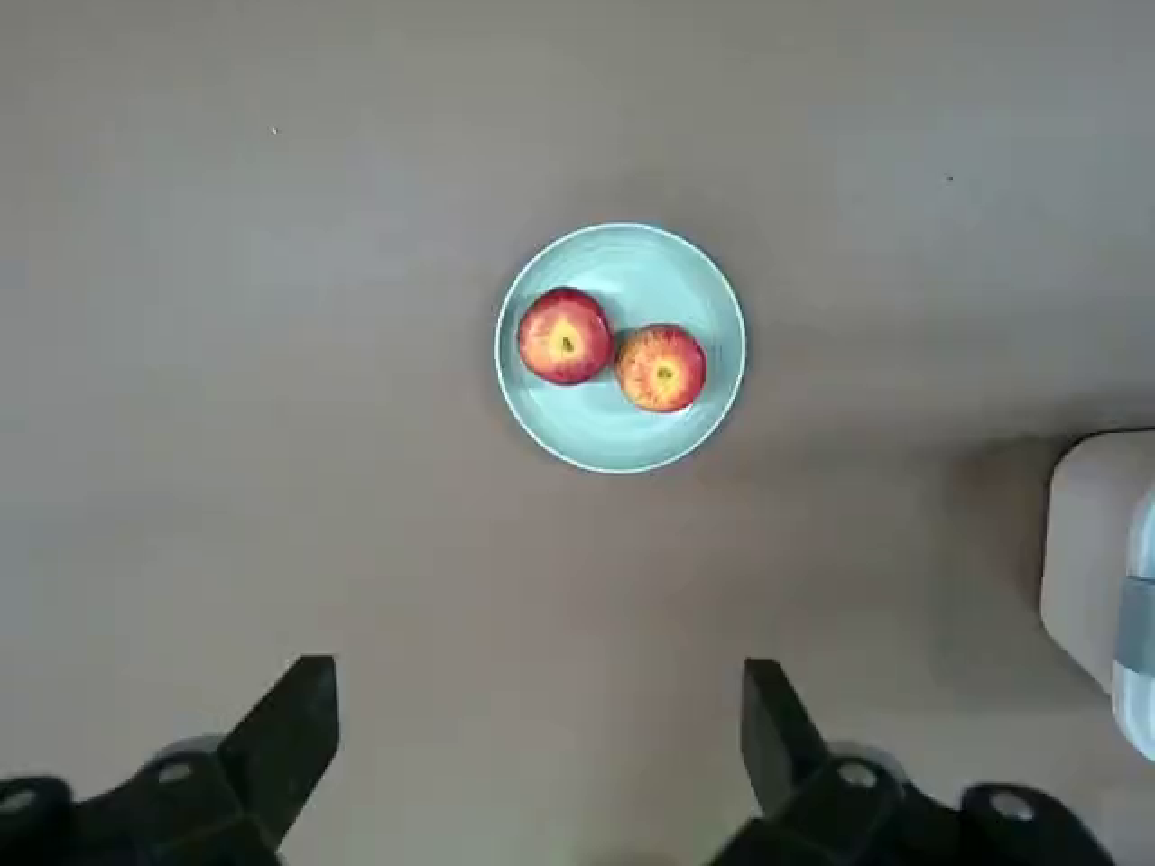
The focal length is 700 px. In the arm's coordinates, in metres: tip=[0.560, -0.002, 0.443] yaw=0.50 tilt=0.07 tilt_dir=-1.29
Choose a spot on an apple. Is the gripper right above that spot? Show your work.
Apple: pixel (563, 332)
Where the gripper would land: (587, 403)
Offset right in the picture ~ -0.016 m
Offset up in the picture ~ 0.061 m
Picture right, in the arm's axes = (cos(yaw), sin(yaw)) = (cos(0.50), sin(0.50)) = (0.878, 0.479)
Picture up, in the arm's axes = (-sin(yaw), cos(yaw)) = (-0.479, 0.878)
Move = offset right * picture right + offset up * picture up = -0.016 * (0.878, 0.479) + 0.061 * (-0.479, 0.878) = (-0.043, 0.046) m
Goal = tip + move = (0.560, -0.002) + (-0.043, 0.046) = (0.517, 0.044) m
Distance to move = sqrt((-0.043)**2 + 0.046**2) = 0.063 m
Lined up (within 0.02 m)? 0.063 >= 0.02, so no
